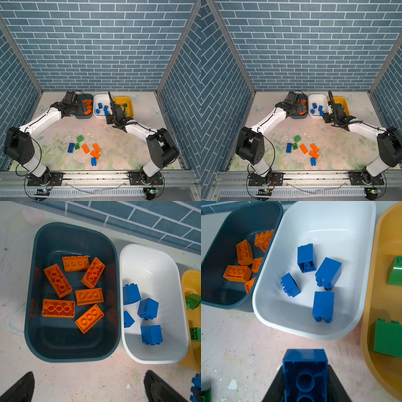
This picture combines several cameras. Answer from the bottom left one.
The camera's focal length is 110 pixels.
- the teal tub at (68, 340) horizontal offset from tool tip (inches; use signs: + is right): -1.7
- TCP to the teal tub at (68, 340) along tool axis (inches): 5.1
